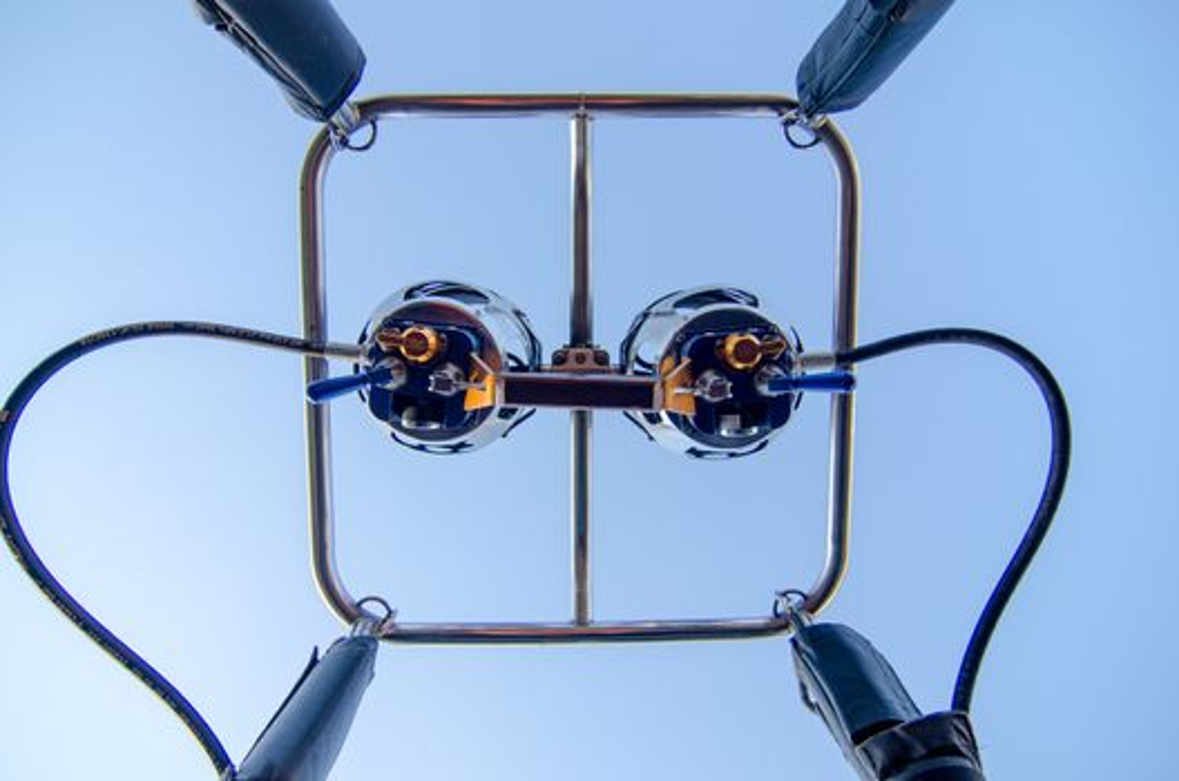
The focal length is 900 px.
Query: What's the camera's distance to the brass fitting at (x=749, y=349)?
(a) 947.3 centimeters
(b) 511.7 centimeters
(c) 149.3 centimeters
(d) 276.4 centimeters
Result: (c) 149.3 centimeters
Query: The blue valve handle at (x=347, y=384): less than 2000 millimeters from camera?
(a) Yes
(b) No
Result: (a) Yes
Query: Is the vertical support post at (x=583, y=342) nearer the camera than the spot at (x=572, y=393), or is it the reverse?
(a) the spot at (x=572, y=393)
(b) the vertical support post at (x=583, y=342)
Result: (a) the spot at (x=572, y=393)
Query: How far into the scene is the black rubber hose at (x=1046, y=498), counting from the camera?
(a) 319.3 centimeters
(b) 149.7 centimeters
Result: (b) 149.7 centimeters
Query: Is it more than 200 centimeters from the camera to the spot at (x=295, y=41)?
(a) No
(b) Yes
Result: (a) No
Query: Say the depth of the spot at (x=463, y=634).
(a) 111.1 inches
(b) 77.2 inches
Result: (b) 77.2 inches
